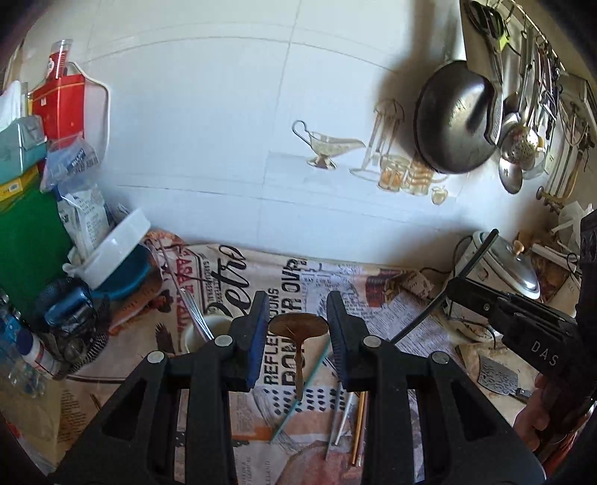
Prompt: How far back from the lens is the spot at pixel (250,346)?
a) 3 inches b) 5 inches
Response: a)

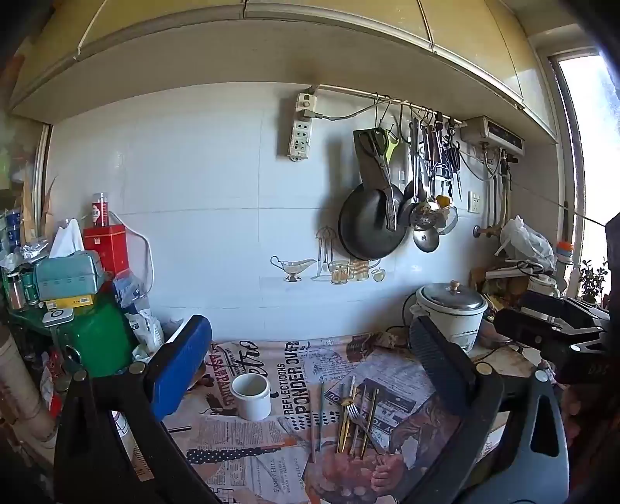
Prompt: How far back from the lens is the spot at pixel (423,69)?
a) 17 inches b) 35 inches
Response: a)

